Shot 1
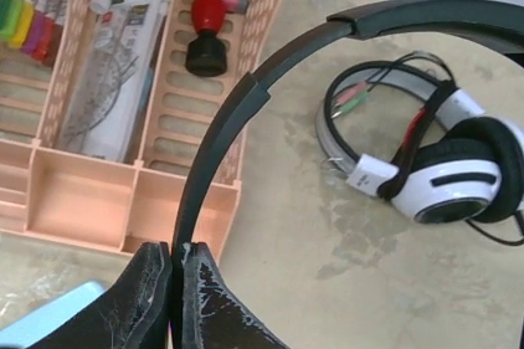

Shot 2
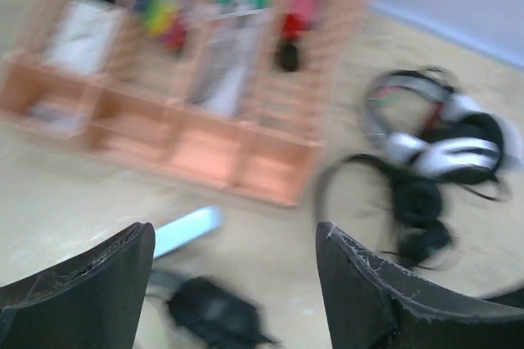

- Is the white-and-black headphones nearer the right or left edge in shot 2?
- right
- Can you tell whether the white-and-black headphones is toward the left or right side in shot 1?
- right
